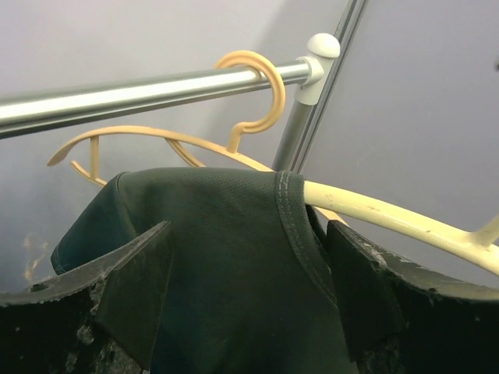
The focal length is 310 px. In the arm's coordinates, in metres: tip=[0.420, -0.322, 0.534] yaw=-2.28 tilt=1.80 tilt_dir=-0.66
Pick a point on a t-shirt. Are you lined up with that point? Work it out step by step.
T-shirt: at (250, 304)
Going straight down, the gripper lands at: (249, 225)
Error right in the picture ≈ 0.009 m
Error up in the picture ≈ -0.018 m
Picture right, in the arm's axes = (cos(yaw), sin(yaw)) = (cos(-2.28), sin(-2.28)) = (-0.651, -0.759)
Picture up, in the arm's axes = (-sin(yaw), cos(yaw)) = (0.759, -0.651)
Move = error right * picture right + error up * picture up = 0.009 * (-0.651, -0.759) + (-0.018) * (0.759, -0.651) = (-0.020, 0.005) m
New position = tip + move = (0.420, -0.322) + (-0.020, 0.005) = (0.400, -0.317) m
Distance to move = sqrt((-0.020)^2 + 0.005^2) = 0.021 m
Lined up (within 0.02 m)? 0.021 >= 0.02, so no
